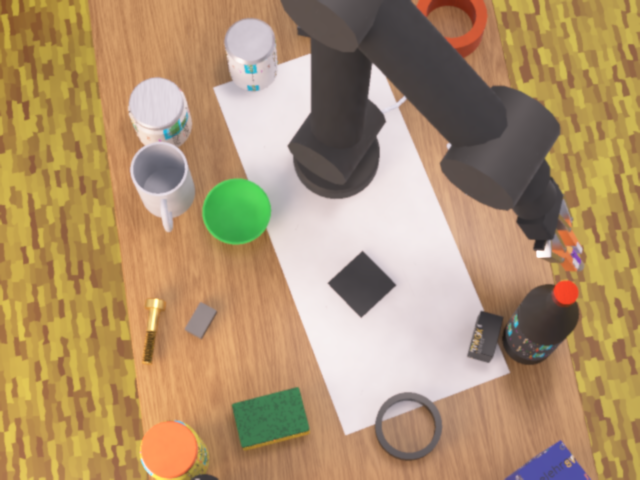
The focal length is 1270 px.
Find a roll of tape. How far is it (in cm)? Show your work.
Position in the image: (424, 403)
Endpoints: (408, 392), (408, 460)
Size in pixels = 460 - 392 = 68 px
Physical size ≈ 9.5 cm
Depth = focal length × physical size / size in pixels = 1270 × 9.5 / 68 = 177.4 cm
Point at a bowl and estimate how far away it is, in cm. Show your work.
Position in the image: (236, 211)
Endpoints: (213, 235), (260, 187)
Size in pixels = √((260 - 213)² + (235 - 187)²) = 67 px
Physical size ≈ 9.9 cm
Depth = focal length × physical size / size in pixels = 1270 × 9.9 / 67 = 187.7 cm
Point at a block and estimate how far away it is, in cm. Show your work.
Position in the image: (201, 320)
Endpoints: (193, 334), (208, 307)
Size in pixels = √((208 - 193)² + (334 - 307)²) = 31 px
Physical size ≈ 4.5 cm
Depth = focal length × physical size / size in pixels = 1270 × 4.5 / 31 = 184.4 cm
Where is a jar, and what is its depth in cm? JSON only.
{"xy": [173, 452], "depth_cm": 165.4}
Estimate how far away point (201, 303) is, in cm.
184.0
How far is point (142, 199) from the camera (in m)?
1.85
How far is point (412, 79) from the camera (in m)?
1.38
